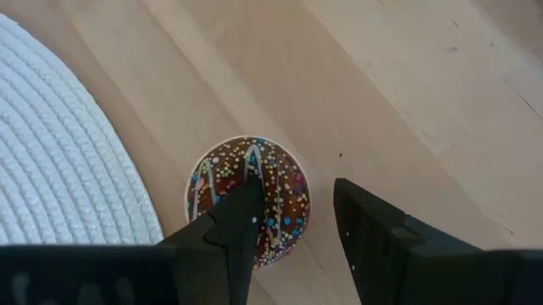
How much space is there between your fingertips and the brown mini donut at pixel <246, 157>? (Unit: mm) ~26 mm
